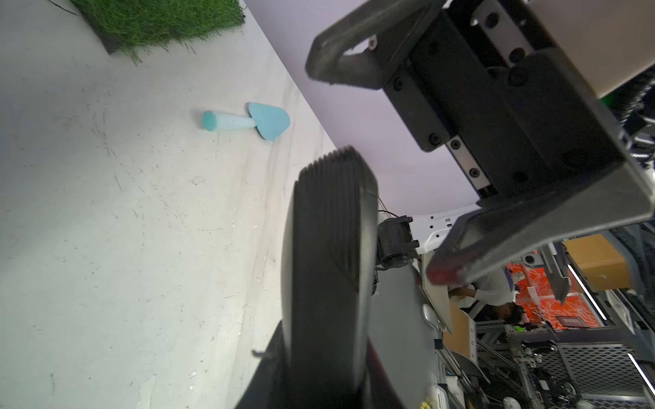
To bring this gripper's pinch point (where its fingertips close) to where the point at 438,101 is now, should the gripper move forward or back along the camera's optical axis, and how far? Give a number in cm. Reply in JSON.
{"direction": "forward", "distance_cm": 4.2}

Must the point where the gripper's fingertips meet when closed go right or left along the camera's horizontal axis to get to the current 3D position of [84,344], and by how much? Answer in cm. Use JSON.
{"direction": "left", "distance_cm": 18.7}

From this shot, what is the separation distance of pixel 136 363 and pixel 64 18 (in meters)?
0.336

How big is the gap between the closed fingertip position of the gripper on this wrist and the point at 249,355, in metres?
0.238

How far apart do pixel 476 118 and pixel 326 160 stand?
0.106 metres

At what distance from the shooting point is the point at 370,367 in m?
0.068

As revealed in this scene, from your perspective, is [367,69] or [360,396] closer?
[360,396]

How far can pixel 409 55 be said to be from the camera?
13.8 cm

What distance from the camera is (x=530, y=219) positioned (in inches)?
3.41

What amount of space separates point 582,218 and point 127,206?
0.328 metres

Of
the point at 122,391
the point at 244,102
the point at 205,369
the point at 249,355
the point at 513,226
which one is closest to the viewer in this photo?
the point at 513,226

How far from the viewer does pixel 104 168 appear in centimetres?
22.6

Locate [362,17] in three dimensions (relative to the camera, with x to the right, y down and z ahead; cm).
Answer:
(1.5, -6.7, 8.8)

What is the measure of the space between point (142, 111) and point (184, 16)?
19.3 cm

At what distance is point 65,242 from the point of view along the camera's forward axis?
189 mm

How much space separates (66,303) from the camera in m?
0.179

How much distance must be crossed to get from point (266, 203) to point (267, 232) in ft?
0.159

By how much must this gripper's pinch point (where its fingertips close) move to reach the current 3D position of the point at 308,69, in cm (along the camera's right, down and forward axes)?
(-0.6, -10.1, -0.1)

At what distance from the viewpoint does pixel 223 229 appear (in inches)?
12.05

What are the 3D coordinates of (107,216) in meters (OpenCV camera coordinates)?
(-0.203, 0.013, 0.216)

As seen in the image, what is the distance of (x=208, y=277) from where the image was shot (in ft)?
0.888

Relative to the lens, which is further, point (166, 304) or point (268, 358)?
point (166, 304)

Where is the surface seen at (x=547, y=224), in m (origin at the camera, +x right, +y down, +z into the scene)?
(0.083, 0.008, 0.085)

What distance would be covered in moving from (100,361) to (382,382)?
240mm

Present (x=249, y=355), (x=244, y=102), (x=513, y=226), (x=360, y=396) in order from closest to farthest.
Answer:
1. (x=360, y=396)
2. (x=513, y=226)
3. (x=249, y=355)
4. (x=244, y=102)
